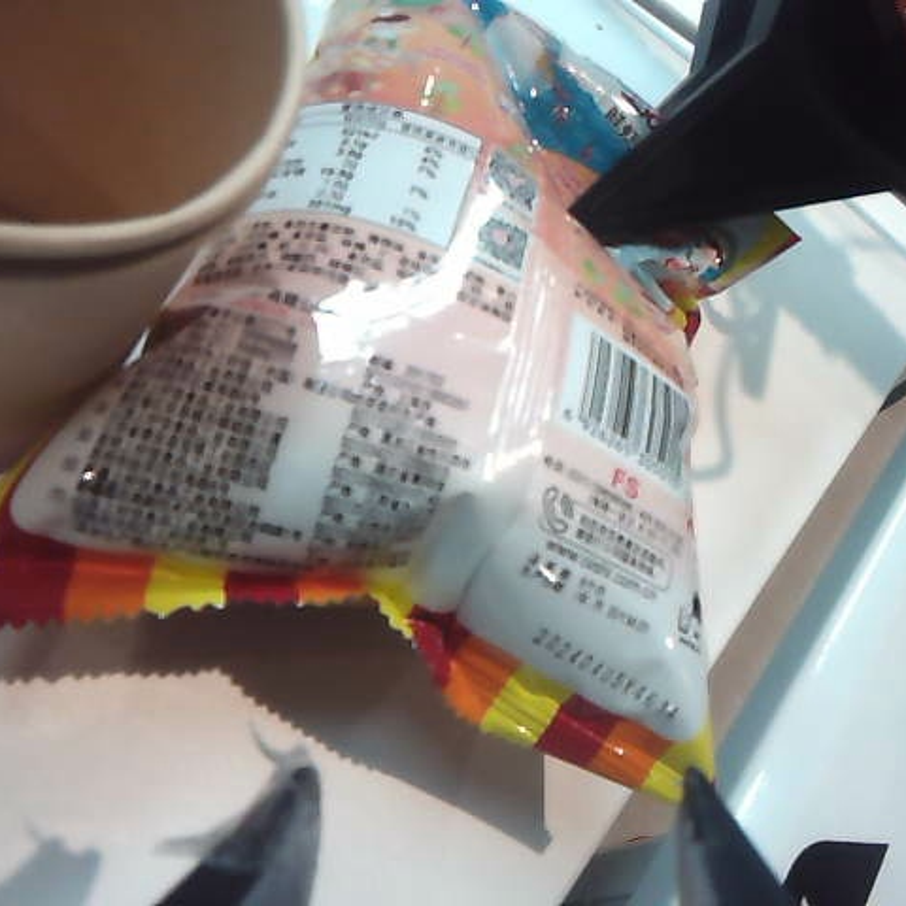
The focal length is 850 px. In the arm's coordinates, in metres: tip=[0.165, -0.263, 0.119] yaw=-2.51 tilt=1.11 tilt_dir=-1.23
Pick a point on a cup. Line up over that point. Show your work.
Cup: pixel (123, 123)
Where the gripper would land: (282, 860)
Gap right in the image ≈ -0.062 m
Gap up in the image ≈ 0.102 m
Image right, in the arm's axes = (cos(yaw), sin(yaw)) = (cos(-2.51), sin(-2.51)) = (-0.807, -0.590)
Image up, in the arm's axes = (-sin(yaw), cos(yaw)) = (0.590, -0.807)
Move = gap right · image right + gap up · image up = -0.062 · (-0.807, -0.590) + 0.102 · (0.590, -0.807) = (0.110, -0.046) m
Goal = tip + move = (0.165, -0.263) + (0.110, -0.046) = (0.275, -0.309) m
Length of the move = √(0.110² + (-0.046)²) = 0.119 m
Already lined up (within 0.02 m)? 0.119 ≥ 0.02, so no
